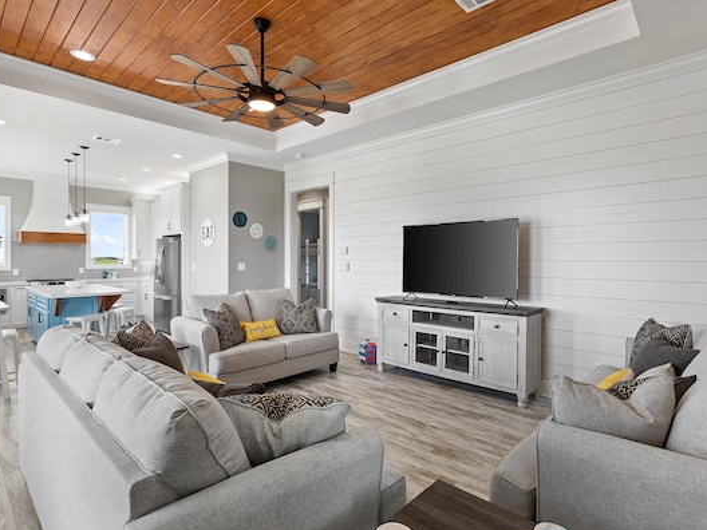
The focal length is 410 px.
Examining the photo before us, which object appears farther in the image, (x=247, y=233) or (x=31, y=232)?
(x=31, y=232)

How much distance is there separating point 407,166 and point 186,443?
4.33 m

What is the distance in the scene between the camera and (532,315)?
11.8ft

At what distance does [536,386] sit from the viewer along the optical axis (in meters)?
3.71

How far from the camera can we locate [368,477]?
54.9 inches

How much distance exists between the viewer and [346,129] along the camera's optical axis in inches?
187

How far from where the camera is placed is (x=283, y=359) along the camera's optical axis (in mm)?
4178

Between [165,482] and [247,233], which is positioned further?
[247,233]

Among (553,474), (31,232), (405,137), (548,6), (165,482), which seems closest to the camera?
(165,482)

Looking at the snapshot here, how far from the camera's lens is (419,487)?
7.70 feet

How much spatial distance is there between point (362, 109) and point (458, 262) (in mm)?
2008

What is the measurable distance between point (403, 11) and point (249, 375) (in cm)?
330

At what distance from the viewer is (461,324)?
13.6 feet

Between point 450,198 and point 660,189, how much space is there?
1913 millimetres

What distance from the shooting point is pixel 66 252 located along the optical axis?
8.05 metres

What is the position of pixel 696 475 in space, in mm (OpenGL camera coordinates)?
(942, -577, -1095)

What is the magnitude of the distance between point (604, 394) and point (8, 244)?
30.0 feet

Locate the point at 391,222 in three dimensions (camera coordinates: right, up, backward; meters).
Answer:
(0.48, 0.53, -5.10)

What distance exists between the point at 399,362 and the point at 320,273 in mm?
2376

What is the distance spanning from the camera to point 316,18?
2.99 metres

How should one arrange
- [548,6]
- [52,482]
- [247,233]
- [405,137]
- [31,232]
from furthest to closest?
[31,232], [247,233], [405,137], [548,6], [52,482]

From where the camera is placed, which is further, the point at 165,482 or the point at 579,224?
the point at 579,224

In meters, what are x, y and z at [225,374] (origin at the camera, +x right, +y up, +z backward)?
(-1.15, -0.99, -3.80)
